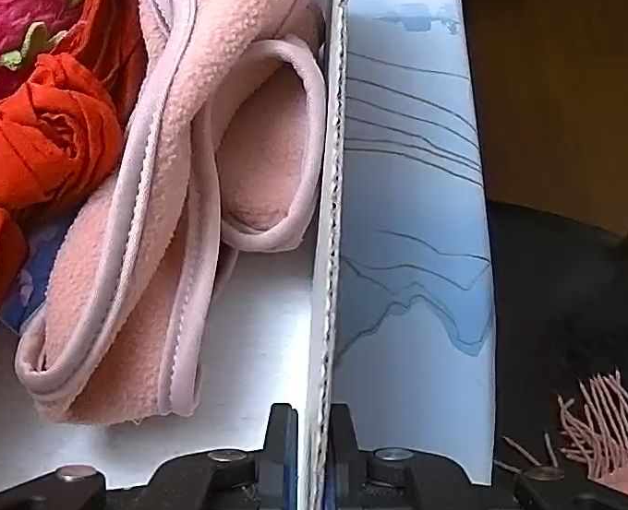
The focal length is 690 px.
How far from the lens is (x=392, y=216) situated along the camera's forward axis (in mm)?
260

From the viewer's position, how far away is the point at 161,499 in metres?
0.084

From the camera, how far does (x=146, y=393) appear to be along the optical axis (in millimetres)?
200

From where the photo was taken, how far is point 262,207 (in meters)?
0.225

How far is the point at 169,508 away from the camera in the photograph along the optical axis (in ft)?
0.267
